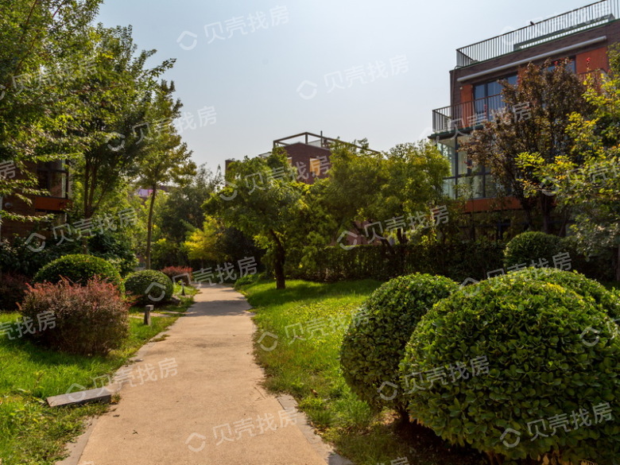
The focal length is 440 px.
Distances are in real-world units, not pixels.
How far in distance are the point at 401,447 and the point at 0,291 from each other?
10.8m

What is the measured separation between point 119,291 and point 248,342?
2.93 meters

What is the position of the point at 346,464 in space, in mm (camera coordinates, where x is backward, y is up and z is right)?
(-3531, -1870, 291)

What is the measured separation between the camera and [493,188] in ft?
60.3

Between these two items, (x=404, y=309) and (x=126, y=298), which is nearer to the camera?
(x=404, y=309)

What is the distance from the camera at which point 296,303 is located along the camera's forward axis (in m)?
14.4

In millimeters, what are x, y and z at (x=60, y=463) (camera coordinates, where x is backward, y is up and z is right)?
(-3609, -1904, -2058)

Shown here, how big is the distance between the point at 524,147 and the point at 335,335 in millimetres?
10589

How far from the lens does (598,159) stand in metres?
7.52

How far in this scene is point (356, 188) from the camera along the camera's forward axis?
18.6 meters

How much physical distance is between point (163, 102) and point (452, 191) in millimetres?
13414

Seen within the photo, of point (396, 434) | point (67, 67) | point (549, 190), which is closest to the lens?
point (396, 434)

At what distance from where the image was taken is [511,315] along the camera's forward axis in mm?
2729

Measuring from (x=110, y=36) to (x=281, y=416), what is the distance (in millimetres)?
14282

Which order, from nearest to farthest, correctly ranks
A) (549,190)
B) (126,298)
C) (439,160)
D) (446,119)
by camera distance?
(126,298)
(549,190)
(439,160)
(446,119)

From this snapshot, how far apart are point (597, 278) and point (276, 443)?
43.9ft

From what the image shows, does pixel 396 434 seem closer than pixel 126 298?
Yes

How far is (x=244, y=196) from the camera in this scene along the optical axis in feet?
59.5

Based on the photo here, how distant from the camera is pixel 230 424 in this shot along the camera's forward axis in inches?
174

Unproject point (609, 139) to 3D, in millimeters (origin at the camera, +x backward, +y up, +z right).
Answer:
(-10523, 2232, 7184)

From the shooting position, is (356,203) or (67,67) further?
(356,203)

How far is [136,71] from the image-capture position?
606 inches

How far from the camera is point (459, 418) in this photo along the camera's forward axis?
2.73 meters
